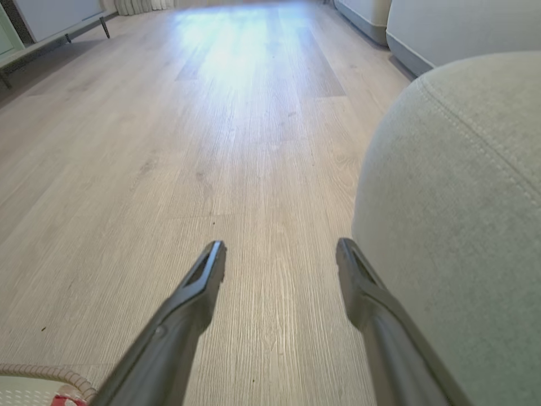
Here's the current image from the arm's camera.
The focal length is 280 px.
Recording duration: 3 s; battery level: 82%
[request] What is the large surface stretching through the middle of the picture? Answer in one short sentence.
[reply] It is a floor with a wood-grain look.
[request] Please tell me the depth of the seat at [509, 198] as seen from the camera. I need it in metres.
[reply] 0.154 m.
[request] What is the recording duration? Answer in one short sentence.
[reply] The recording duration is 3 s.
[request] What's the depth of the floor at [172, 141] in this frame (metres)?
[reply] 0.918 m.
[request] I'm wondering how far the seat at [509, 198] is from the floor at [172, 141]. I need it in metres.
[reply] 0.912 m.
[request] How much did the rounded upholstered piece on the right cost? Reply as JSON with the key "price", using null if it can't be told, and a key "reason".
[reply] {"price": null, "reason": "The photo doesn't show what it cost."}
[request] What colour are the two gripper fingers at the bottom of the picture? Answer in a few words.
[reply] Dark grey
